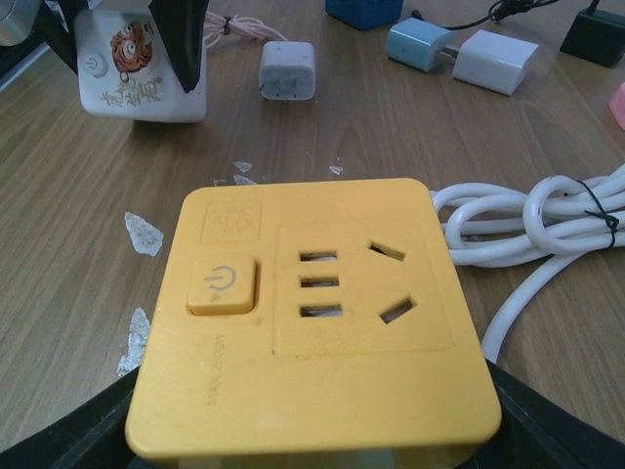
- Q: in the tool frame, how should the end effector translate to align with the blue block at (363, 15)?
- For the TCP to aim directly at the blue block at (363, 15), the required in-plane correction is 4.9 centimetres to the right and 10.2 centimetres up.
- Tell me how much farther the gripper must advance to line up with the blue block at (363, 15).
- In the pointing direction, the distance still to close between the jaws and the blue block at (363, 15) is 36.5 centimetres.
